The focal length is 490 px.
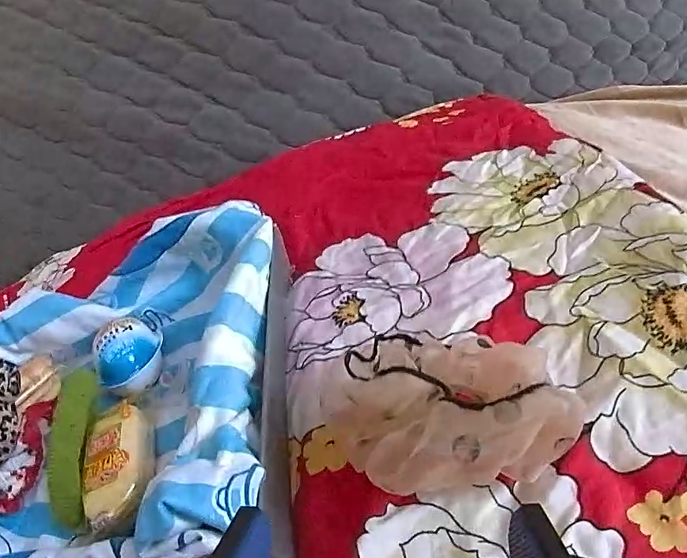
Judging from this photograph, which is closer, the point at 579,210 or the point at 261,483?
the point at 261,483

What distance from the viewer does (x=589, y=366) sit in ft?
0.67

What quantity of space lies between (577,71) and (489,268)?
0.48 m

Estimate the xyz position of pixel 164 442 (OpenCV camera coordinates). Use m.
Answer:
(-0.105, 0.089, 0.255)

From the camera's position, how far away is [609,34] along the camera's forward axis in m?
0.55

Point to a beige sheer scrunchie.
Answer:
(454, 430)

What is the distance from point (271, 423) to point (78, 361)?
0.22 m

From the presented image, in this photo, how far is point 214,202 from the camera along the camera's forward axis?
0.48 m

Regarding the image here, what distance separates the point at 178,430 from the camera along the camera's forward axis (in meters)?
0.26

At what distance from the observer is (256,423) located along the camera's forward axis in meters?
0.21

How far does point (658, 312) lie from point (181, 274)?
0.31 metres

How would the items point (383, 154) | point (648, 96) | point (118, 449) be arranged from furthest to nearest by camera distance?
point (648, 96) → point (383, 154) → point (118, 449)

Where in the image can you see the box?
(280, 407)

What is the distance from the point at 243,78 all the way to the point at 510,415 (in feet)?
1.80

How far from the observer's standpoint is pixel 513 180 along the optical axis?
33.8 cm

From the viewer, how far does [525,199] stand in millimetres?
317

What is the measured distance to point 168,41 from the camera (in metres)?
0.53

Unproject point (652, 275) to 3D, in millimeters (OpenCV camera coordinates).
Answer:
(163, -10, 223)

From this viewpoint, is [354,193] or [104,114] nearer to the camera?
[354,193]

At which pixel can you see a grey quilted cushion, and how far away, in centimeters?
[320, 35], 55.0 centimeters
